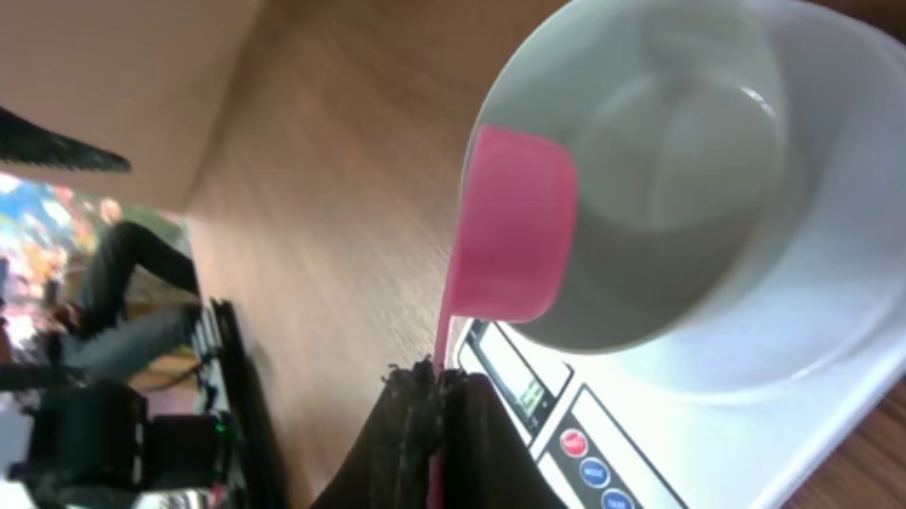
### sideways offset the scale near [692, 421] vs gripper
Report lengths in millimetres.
83 right

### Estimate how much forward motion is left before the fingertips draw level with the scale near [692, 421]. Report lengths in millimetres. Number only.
72

